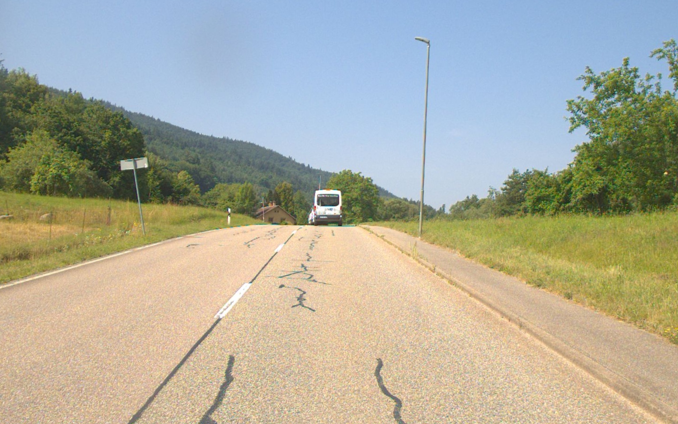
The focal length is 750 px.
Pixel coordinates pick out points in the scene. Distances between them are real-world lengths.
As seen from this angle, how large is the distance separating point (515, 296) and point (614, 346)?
388 centimetres

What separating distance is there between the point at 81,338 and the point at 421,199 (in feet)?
74.9

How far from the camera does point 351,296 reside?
1190 centimetres

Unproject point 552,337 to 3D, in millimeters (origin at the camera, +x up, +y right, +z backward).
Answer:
(-1307, 2337, -8255)

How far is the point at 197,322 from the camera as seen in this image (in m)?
9.25

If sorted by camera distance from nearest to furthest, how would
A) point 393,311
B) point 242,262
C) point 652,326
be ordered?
point 652,326
point 393,311
point 242,262

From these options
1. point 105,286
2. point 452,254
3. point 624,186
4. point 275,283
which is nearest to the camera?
point 105,286

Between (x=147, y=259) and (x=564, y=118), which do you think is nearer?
(x=147, y=259)

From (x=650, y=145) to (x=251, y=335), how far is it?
75.1ft

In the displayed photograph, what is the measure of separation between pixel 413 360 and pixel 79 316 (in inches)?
181

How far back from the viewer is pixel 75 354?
7328mm

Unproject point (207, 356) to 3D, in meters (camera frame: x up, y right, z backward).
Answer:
(-1.32, -1.27, -7.31)

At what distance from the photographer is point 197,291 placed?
12.2 metres

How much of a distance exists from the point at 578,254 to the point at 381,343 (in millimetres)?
8091

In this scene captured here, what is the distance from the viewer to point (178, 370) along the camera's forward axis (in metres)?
6.54

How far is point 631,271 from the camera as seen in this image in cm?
1171

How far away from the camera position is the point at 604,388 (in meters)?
6.29

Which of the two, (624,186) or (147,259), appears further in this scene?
(624,186)

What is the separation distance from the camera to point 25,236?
22194 mm

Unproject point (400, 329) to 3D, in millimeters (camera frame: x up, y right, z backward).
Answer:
(-1336, 728, -9049)

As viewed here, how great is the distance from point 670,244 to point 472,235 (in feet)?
39.1

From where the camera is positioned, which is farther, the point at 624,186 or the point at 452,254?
the point at 624,186

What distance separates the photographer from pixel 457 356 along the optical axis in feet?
24.4
